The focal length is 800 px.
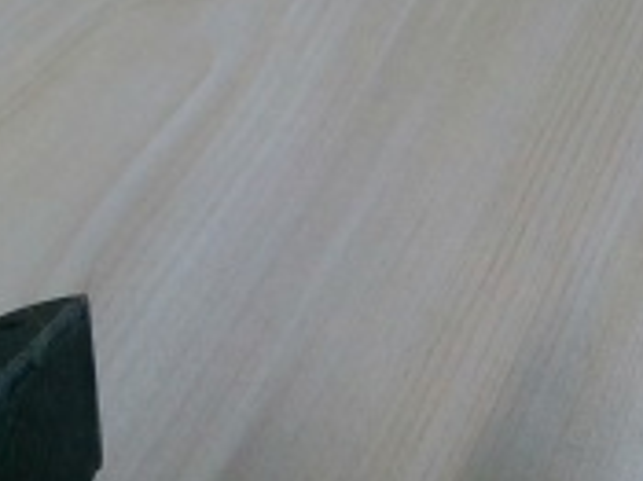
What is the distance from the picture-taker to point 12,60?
0.172m

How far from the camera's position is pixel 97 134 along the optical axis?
0.535ft

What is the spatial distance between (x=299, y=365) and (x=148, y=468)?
3.0 cm

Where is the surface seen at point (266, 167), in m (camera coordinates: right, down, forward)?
(-0.011, -0.014, 0.160)

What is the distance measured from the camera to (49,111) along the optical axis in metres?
0.166

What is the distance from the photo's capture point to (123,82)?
17.0 cm

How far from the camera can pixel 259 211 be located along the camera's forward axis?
155 mm

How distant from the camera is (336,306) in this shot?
0.145 m

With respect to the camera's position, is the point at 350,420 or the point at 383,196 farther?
the point at 383,196

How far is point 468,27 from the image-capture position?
18.1cm

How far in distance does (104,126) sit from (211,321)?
4.9cm

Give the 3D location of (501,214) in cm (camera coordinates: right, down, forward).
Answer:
(3.5, -0.5, 15.6)

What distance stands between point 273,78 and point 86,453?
102 mm

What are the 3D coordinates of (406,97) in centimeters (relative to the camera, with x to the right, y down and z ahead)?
(1.8, -3.0, 17.0)

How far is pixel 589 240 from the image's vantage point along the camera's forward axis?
0.153 meters

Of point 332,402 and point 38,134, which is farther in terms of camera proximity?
point 38,134

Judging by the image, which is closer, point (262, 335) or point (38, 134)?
point (262, 335)

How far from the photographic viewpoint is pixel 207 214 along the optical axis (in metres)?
0.154

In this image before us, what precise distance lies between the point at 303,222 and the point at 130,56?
5.5 centimetres

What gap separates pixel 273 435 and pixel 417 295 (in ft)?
0.121

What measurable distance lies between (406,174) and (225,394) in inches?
2.25
